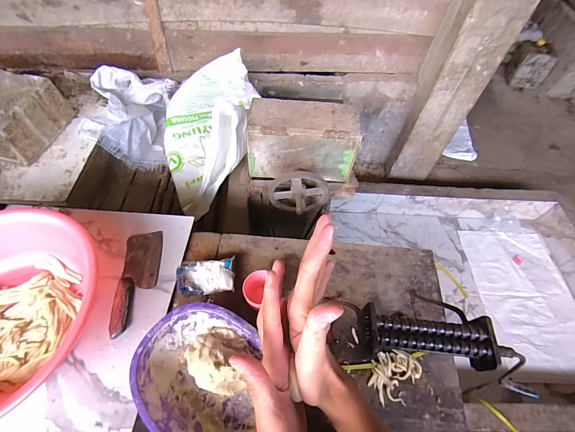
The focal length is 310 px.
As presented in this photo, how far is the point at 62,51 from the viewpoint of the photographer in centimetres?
152.1

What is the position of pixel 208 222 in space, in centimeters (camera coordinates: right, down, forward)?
(-32.6, 2.6, 128.4)

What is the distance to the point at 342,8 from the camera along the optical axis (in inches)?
56.15

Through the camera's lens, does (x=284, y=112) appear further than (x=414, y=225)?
No

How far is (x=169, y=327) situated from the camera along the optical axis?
602 mm

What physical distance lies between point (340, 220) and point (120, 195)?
3.809 ft

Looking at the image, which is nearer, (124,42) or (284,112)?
(284,112)

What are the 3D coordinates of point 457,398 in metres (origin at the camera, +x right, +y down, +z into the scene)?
(0.331, 0.355, 0.603)

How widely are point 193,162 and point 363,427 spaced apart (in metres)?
1.13

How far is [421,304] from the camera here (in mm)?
704

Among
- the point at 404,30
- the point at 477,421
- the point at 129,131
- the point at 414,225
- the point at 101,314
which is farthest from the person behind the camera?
the point at 414,225

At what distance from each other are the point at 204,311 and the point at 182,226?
0.26 m

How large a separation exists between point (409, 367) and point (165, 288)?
541 mm

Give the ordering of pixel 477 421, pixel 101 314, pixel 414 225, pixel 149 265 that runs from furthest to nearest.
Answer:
pixel 414 225 → pixel 477 421 → pixel 149 265 → pixel 101 314

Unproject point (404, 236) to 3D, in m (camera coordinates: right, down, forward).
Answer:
(0.682, 0.118, 1.814)

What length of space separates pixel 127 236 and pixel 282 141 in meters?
0.52

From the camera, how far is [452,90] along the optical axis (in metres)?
1.52

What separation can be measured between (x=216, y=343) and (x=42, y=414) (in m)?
0.32

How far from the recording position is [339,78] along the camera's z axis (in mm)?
1652

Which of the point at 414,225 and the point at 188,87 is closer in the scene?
the point at 188,87

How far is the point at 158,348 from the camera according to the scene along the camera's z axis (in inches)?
23.45

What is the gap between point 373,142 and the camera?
2.01 m

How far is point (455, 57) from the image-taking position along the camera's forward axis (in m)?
1.39
